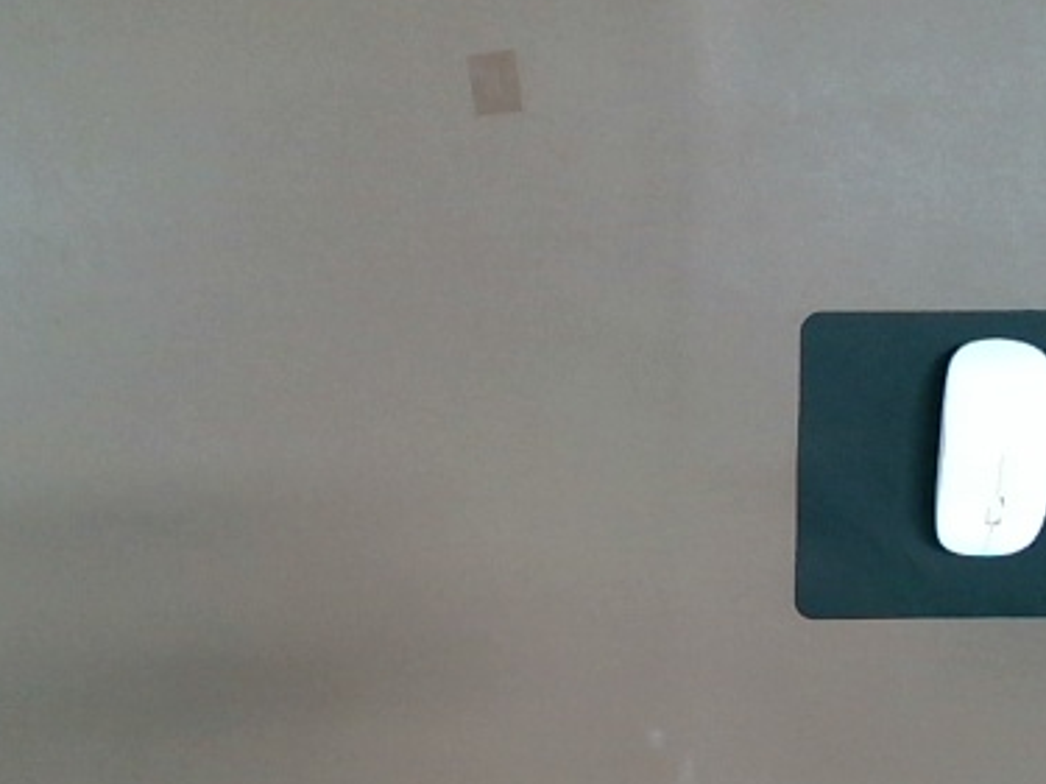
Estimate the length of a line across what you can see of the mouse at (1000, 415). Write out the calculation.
Actual size ≈ 11.2 cm
Endpoints: (990, 555), (1006, 338)
Size in the image = √((1006 − 990)² + (555 − 338)²) = 218 px
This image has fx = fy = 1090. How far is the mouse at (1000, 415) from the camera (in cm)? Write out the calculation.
Distance = focal length × actual size / size in the image = 1090 × 11.2 / 218 = 56.0 cm
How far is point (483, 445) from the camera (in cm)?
56.2
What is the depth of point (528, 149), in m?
0.54
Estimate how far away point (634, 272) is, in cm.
55.0
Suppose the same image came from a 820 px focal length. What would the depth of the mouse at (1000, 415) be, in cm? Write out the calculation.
Distance = focal length × actual size / size in the image = 820 × 11.2 / 218 = 42.1 cm
